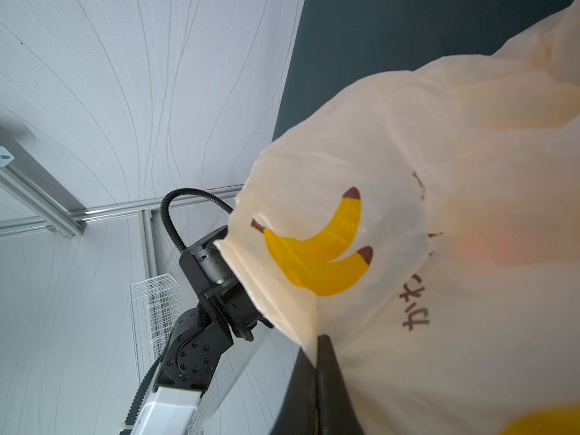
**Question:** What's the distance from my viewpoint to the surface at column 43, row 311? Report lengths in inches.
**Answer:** 27.3 inches

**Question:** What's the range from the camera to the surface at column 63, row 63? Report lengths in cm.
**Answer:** 43.9 centimeters

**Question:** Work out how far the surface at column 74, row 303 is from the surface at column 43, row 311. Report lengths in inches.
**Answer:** 2.4 inches

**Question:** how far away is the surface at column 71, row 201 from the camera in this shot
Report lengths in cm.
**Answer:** 75.4 centimeters

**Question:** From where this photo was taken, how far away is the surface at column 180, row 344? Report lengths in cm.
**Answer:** 29.2 centimeters

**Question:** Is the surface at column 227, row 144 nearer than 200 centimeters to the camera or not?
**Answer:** yes

